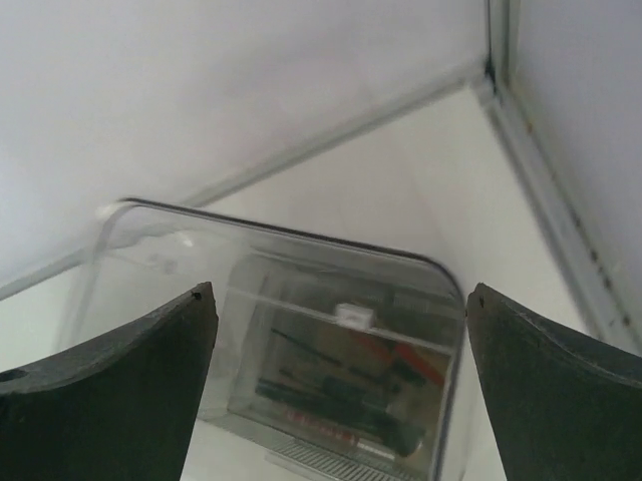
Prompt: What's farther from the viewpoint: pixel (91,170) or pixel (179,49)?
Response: Pixel (91,170), I'd say.

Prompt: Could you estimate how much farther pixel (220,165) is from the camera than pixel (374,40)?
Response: 15.8 centimetres behind.

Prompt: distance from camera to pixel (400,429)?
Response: 42.7 centimetres.

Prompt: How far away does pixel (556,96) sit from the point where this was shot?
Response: Roughly 45.6 centimetres.

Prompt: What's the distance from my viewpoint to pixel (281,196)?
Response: Maybe 63.1 centimetres.

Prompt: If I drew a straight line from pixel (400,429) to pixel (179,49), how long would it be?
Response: They're about 43.9 centimetres apart.

